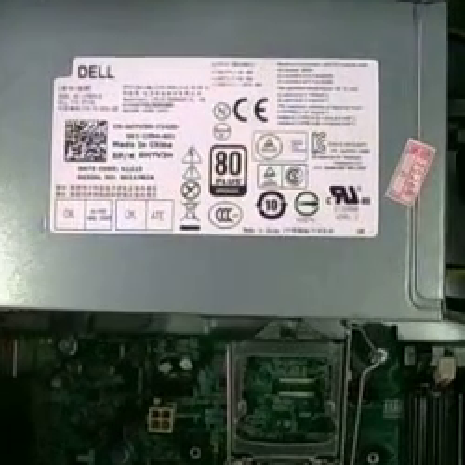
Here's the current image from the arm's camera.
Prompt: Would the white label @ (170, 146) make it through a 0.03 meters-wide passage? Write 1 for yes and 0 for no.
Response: 0

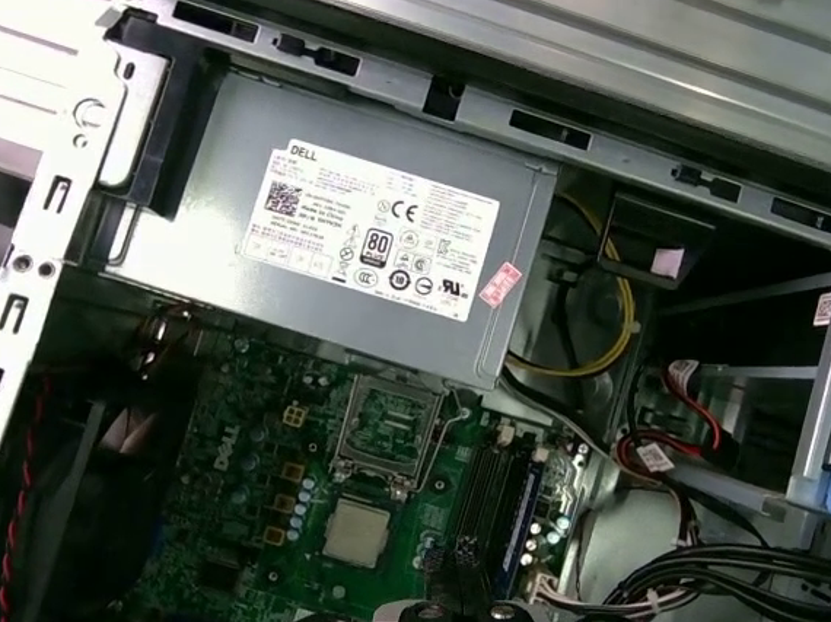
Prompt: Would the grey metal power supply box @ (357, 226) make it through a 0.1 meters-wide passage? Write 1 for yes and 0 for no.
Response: 1

